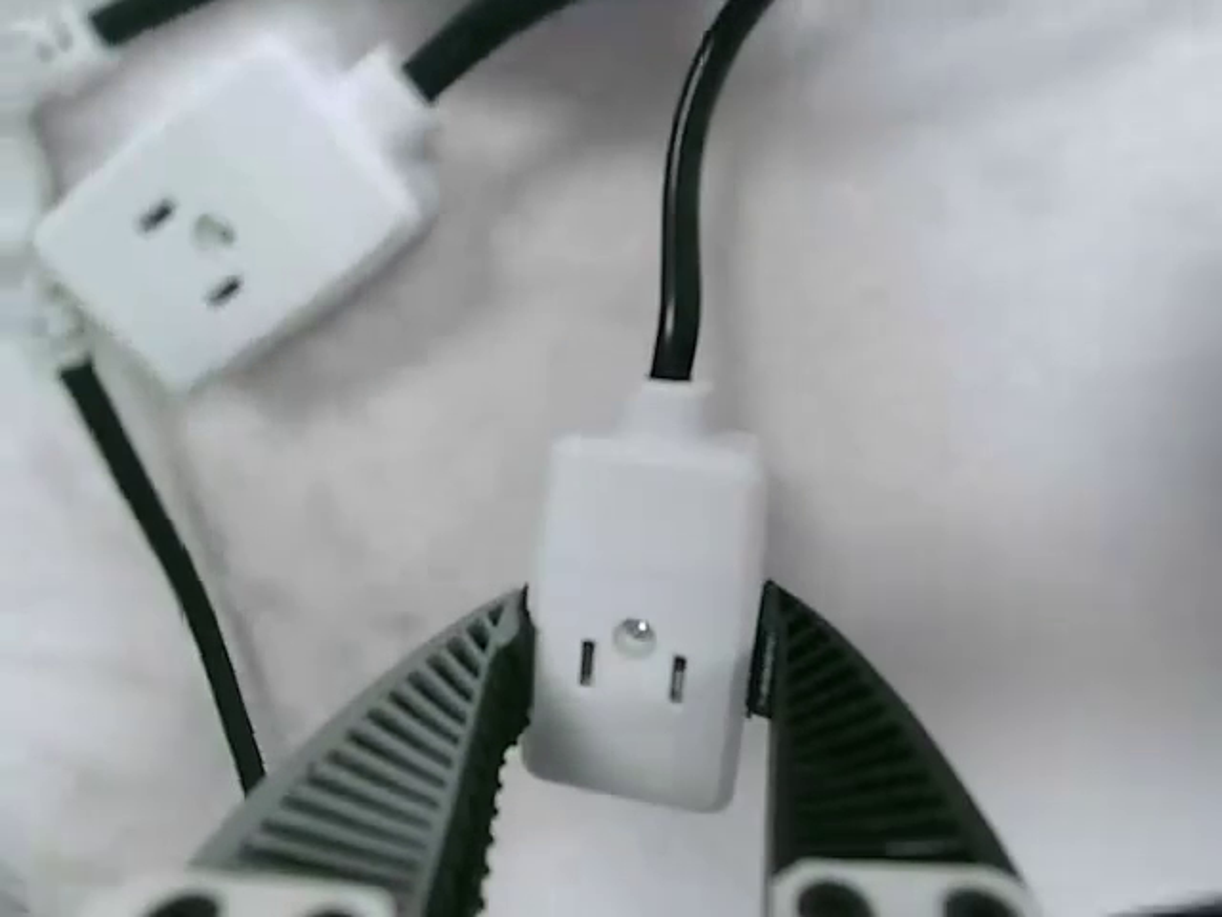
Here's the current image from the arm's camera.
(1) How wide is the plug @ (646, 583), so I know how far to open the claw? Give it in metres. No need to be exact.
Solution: Close to 0.03 metres.
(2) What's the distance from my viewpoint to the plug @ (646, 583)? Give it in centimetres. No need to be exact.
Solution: Somewhere near 11 centimetres.
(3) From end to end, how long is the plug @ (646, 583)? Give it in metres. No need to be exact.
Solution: 0.05 metres.
